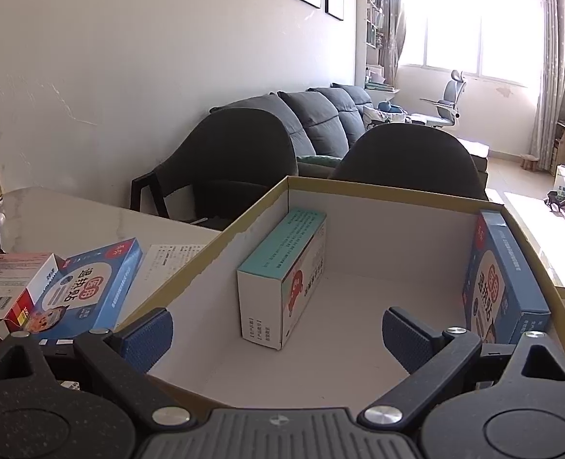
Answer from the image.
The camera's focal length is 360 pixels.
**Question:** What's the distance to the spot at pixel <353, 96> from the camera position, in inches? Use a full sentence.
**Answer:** The spot at pixel <353, 96> sits 116.1 inches from the camera.

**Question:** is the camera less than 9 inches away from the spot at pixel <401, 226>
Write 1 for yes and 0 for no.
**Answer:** 0

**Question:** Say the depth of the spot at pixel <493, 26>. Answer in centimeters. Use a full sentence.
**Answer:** The distance from the camera to the spot at pixel <493, 26> is 333.8 centimeters.

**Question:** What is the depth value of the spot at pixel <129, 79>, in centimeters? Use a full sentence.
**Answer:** Measured from the camera, the spot at pixel <129, 79> is 96.9 centimeters away.

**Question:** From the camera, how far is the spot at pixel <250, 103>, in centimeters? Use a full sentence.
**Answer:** The camera is separated from the spot at pixel <250, 103> by 151.3 centimeters.

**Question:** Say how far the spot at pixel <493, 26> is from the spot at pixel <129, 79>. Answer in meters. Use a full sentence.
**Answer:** The spot at pixel <493, 26> and the spot at pixel <129, 79> sit about 4.363 meters from each other.

